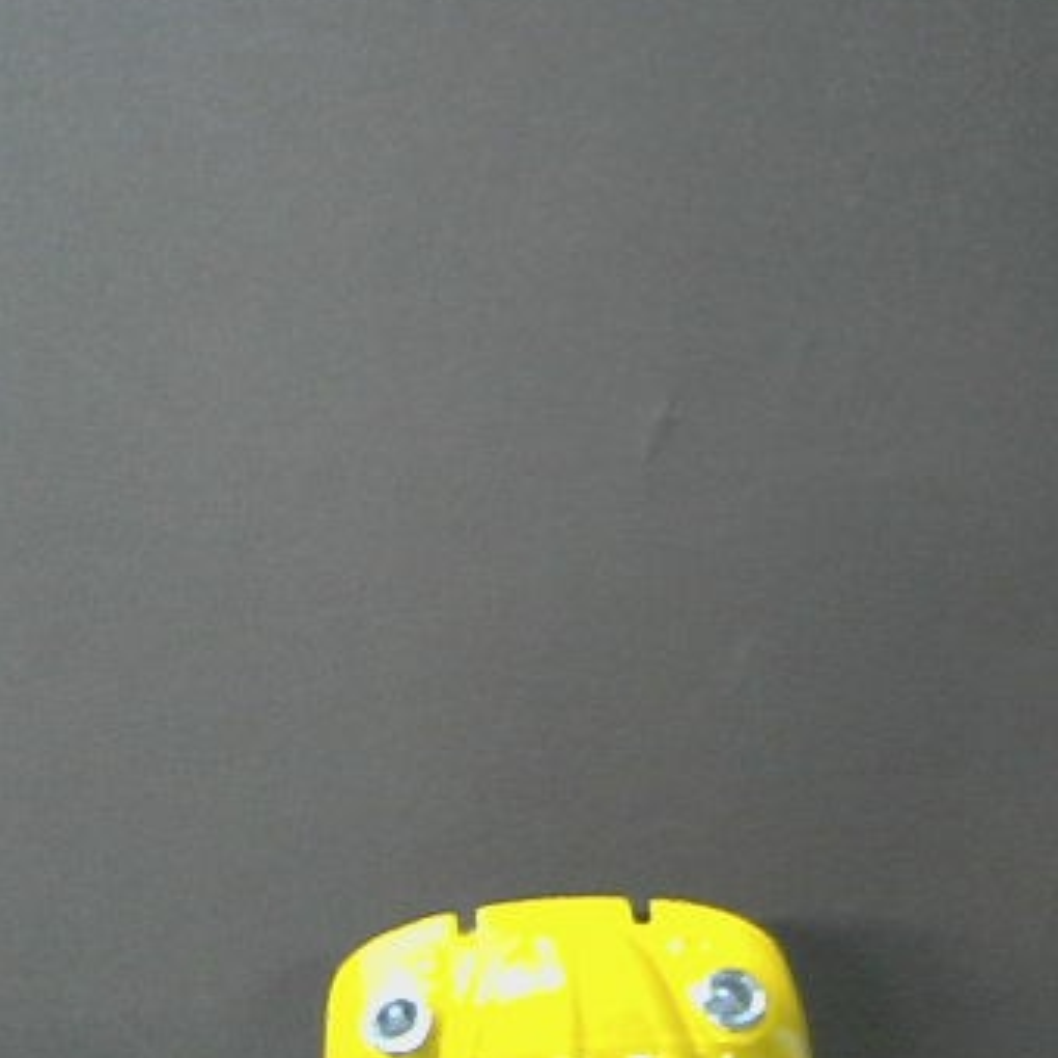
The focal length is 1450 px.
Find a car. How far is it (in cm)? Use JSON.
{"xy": [561, 1006], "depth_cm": 13.2}
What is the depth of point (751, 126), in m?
0.189
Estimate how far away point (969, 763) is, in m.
0.180
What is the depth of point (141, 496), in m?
0.183
